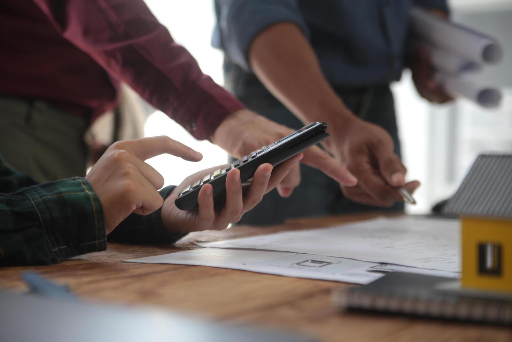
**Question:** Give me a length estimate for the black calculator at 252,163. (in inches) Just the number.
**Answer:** 7.3

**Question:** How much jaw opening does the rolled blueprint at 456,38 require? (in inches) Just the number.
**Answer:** 1.9

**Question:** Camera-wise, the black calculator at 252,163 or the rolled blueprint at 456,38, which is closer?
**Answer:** black calculator

